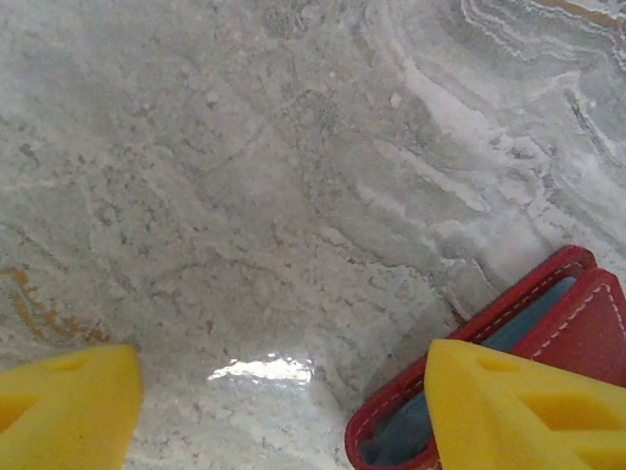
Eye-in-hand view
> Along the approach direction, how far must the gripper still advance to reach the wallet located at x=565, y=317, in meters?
0.012 meters
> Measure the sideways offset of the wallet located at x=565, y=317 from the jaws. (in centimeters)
6.2 centimeters right
